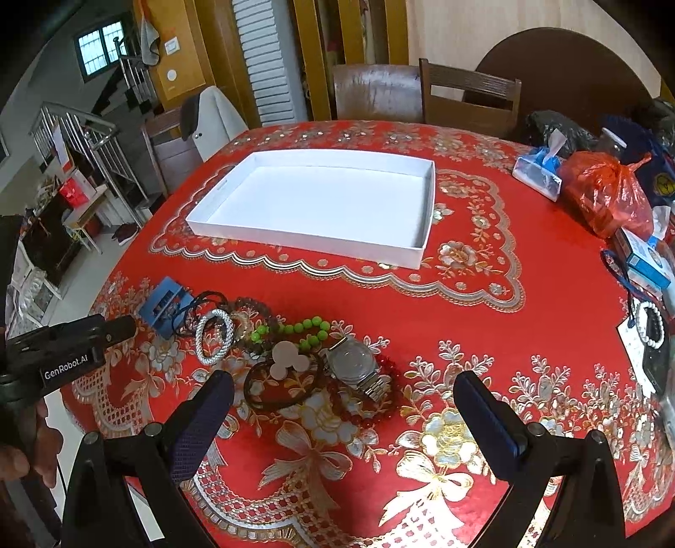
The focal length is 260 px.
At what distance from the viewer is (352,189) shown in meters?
0.367

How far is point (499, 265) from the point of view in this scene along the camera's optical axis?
269mm

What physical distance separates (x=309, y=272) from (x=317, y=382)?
0.406 ft

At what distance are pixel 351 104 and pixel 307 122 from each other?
1.373 feet

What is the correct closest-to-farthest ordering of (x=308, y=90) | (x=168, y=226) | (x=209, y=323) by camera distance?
(x=209, y=323) < (x=168, y=226) < (x=308, y=90)

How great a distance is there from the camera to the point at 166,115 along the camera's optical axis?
2.208ft

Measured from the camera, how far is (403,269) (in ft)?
0.912

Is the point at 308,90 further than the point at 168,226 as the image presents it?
Yes

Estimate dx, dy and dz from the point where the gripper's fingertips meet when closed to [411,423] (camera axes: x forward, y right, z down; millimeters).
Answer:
(62, 58, 66)

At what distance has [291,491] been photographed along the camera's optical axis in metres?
0.167

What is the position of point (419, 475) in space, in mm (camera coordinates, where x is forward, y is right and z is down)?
(166, 63, 140)

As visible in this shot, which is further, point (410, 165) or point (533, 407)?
point (410, 165)

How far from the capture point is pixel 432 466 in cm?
16.8

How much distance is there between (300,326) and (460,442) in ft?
0.590

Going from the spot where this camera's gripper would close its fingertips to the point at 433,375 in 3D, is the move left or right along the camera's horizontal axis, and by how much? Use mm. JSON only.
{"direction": "right", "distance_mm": 81}

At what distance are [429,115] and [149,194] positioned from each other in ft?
7.643

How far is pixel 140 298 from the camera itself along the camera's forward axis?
0.977 ft

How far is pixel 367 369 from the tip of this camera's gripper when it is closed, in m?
0.072

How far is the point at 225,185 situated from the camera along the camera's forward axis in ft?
1.295

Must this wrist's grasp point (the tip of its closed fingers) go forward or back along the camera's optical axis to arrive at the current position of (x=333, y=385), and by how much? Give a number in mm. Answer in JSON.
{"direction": "forward", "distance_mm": 88}

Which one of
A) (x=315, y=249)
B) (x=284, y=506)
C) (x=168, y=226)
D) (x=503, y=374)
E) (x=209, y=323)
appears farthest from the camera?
(x=168, y=226)

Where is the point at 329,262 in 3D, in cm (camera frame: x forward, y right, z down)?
(29.3, -1.2, -4.2)

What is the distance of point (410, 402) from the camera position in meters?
0.201

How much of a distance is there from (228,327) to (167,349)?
0.102 meters

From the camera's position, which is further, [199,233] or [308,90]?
[308,90]

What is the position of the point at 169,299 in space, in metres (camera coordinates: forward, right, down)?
(0.267, -0.206, 0.000)

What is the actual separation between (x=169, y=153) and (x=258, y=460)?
1.178 meters
